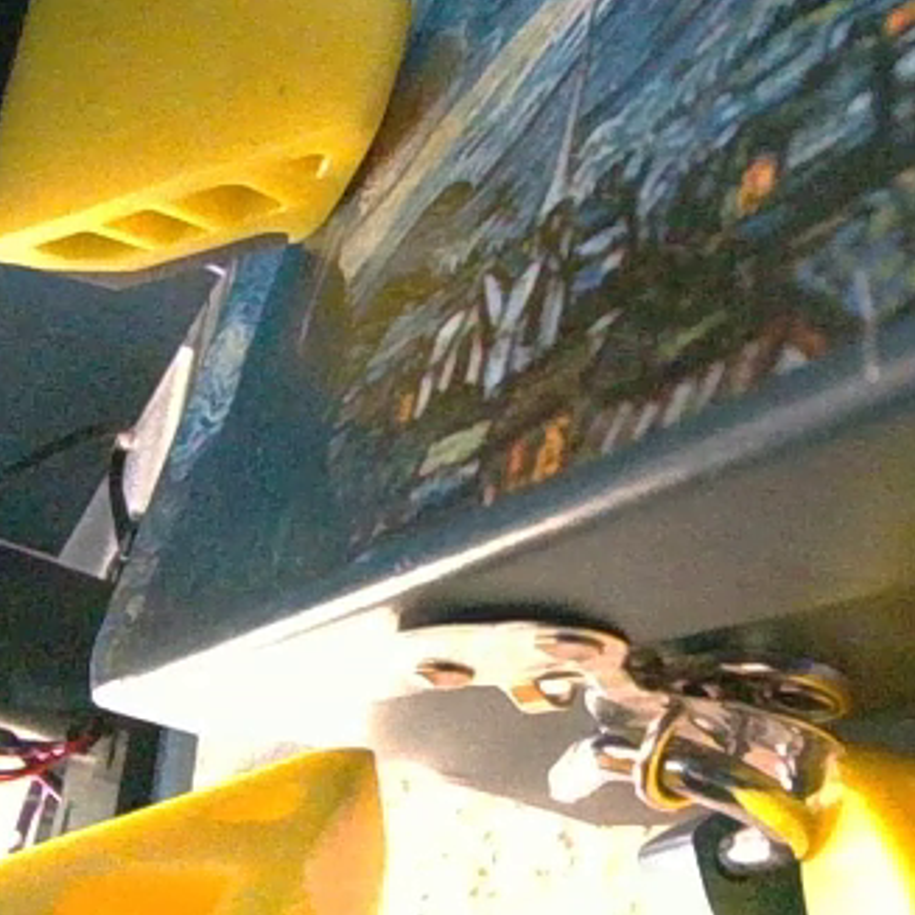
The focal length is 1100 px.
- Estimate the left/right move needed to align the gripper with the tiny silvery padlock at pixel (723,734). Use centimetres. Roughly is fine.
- 1 cm to the right
